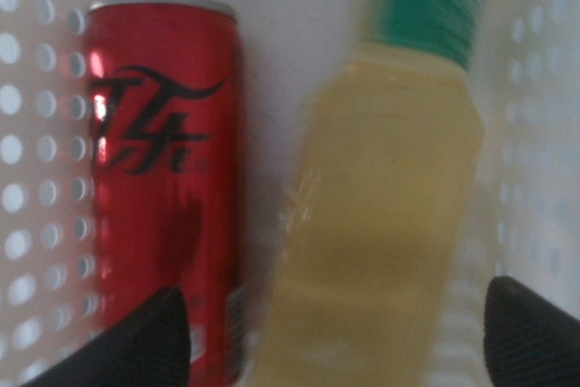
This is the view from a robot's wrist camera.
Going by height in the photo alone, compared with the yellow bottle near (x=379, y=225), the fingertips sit lower.
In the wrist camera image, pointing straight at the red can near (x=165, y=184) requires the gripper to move up.
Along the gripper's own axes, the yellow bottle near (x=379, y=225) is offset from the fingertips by 0.7 inches to the right, 0.0 inches up and 2.1 inches forward.
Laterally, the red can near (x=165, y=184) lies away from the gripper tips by 2.2 inches to the left.
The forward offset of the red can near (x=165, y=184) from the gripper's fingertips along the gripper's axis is 2.3 inches.
